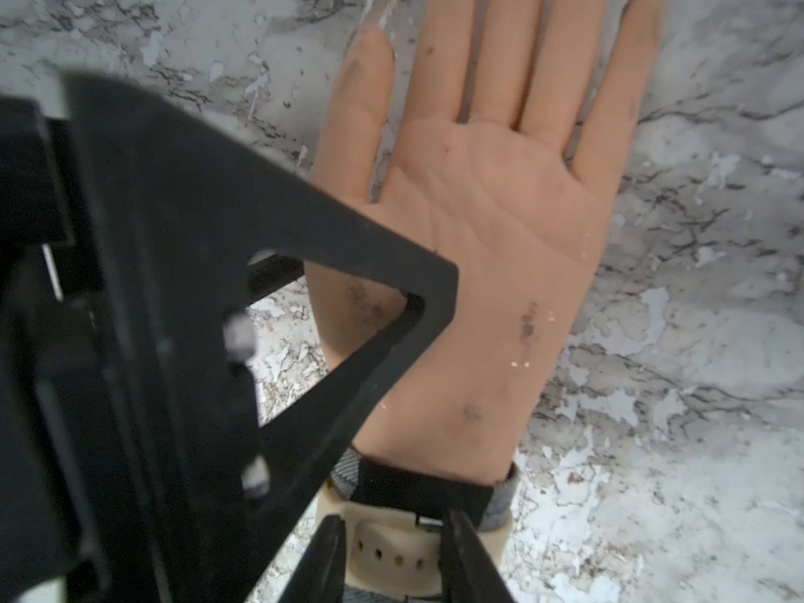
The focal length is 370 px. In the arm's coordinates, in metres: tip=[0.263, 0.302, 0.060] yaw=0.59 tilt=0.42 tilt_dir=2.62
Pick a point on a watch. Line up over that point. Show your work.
Watch: pixel (383, 575)
Where the gripper would land: (410, 450)
Gap right in the image ~ 0.000 m
Gap up in the image ~ -0.009 m
Image right, in the arm's axes = (cos(yaw), sin(yaw)) = (cos(0.59), sin(0.59)) = (0.831, 0.556)
Image up, in the arm's axes = (-sin(yaw), cos(yaw)) = (-0.556, 0.831)
Move = gap right * image right + gap up * image up = 0.000 * (0.831, 0.556) + (-0.009) * (-0.556, 0.831) = (0.005, -0.007) m
Target = tip + move = (0.263, 0.302) + (0.005, -0.007) = (0.268, 0.295) m
Length of the move = sqrt(0.005**2 + (-0.007)**2) = 0.009 m
Already lined up (within 0.02 m)? 0.009 < 0.02, so yes
